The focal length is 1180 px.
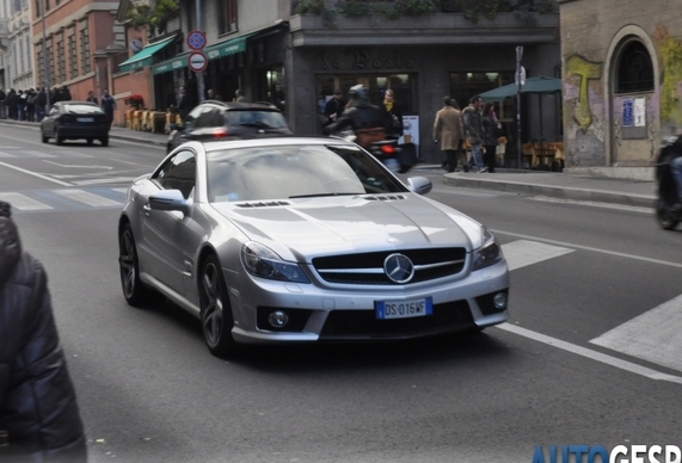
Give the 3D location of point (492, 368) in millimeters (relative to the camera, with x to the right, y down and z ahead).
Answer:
(937, 845, 7260)

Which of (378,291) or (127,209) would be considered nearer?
(378,291)

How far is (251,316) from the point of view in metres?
7.21

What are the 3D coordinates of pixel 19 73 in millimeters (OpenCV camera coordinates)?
(-16953, -8351, 62167)

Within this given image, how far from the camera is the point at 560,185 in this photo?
20.7 metres

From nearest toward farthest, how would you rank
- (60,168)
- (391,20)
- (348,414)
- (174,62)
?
(348,414), (60,168), (391,20), (174,62)

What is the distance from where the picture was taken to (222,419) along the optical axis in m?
6.15

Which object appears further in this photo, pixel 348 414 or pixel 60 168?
pixel 60 168

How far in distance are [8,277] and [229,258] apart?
453 centimetres

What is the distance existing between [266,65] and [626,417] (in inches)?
1275

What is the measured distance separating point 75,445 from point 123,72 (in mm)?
47682

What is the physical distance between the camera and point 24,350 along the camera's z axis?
3.02 metres

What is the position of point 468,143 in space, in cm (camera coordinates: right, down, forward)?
(292, -201, 2685)

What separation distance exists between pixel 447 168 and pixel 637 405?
2082cm

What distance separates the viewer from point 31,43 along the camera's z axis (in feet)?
167

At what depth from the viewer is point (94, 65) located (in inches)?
2191

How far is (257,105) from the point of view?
2216cm

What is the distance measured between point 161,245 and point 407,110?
28139mm

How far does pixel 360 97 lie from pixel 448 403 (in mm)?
11647

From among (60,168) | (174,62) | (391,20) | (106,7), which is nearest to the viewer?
(60,168)

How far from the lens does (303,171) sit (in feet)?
28.7

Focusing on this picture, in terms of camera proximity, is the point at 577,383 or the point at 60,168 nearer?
the point at 577,383

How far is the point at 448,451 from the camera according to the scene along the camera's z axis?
5.48 metres
